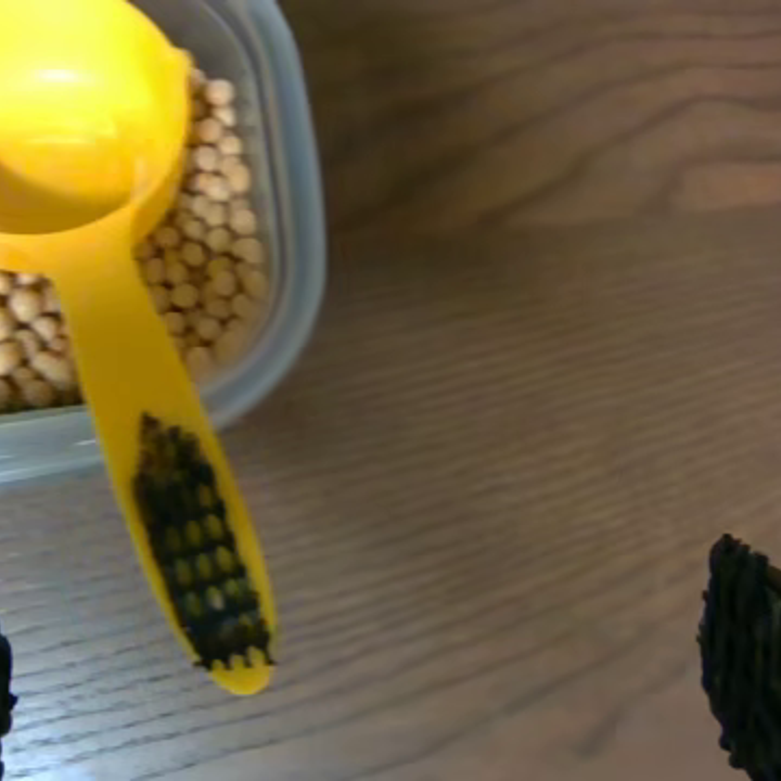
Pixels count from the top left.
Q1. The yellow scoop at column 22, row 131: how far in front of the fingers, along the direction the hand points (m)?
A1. The yellow scoop at column 22, row 131 is 0.099m ahead.

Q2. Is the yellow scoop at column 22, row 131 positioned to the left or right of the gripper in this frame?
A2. Left, that's it.

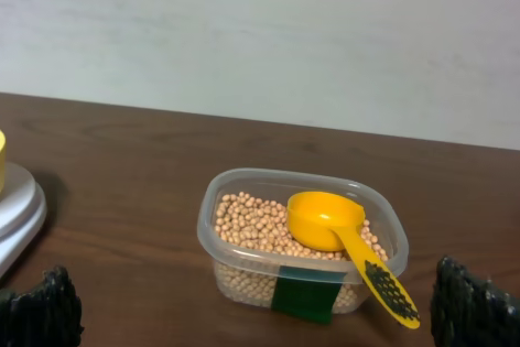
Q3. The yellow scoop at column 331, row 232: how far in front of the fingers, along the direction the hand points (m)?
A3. The yellow scoop at column 331, row 232 is 0.164m ahead.

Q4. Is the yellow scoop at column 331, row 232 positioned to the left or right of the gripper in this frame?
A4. Right, that's it.

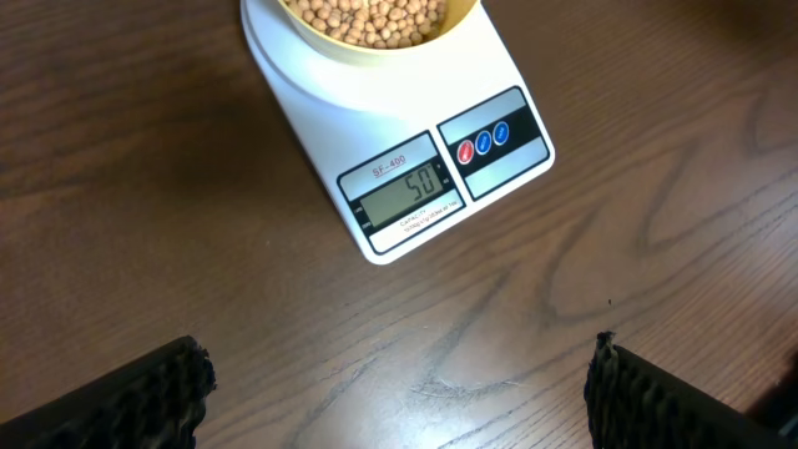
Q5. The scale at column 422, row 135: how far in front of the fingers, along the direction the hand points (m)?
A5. The scale at column 422, row 135 is 0.183m ahead.

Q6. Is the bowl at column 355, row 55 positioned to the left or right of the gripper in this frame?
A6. Left, that's it.

